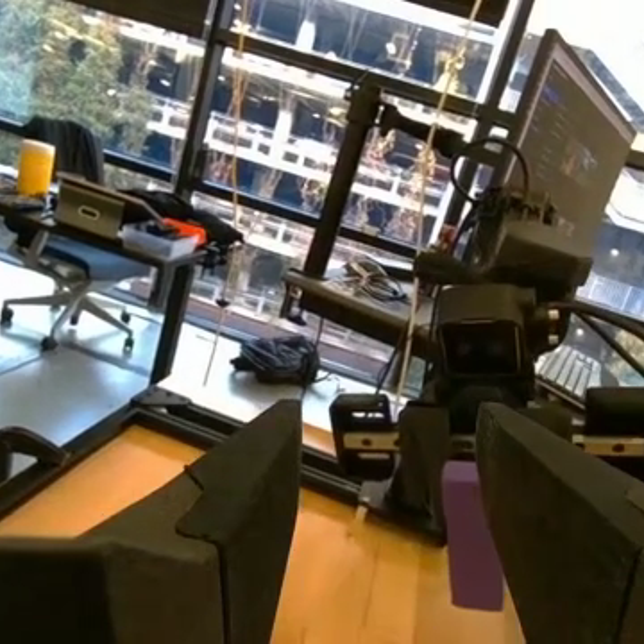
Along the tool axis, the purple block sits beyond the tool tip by 13 cm.
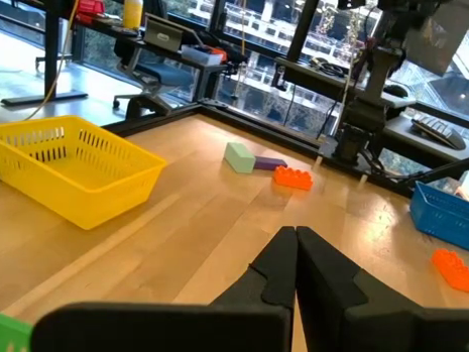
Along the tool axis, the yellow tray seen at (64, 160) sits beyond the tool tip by 31 cm.
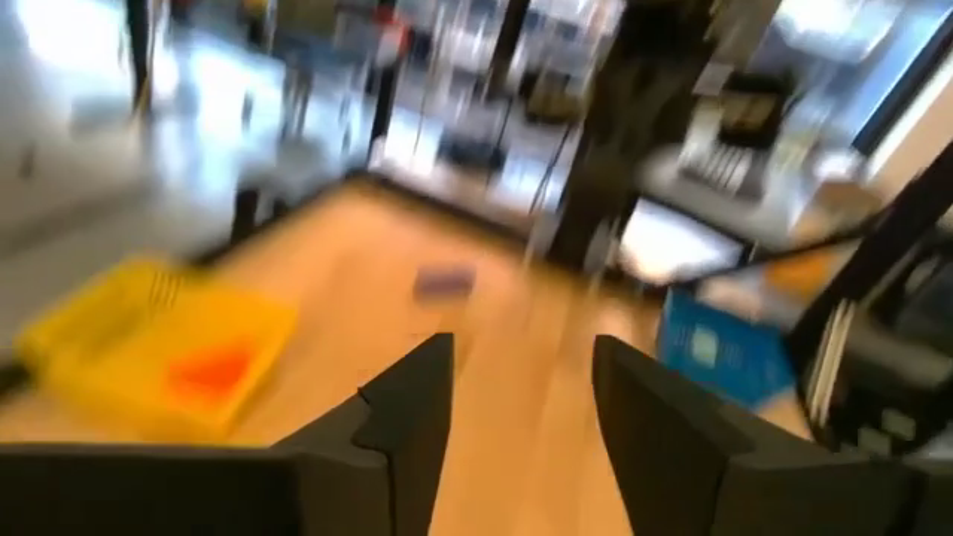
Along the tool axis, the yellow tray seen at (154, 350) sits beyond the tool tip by 28 cm.
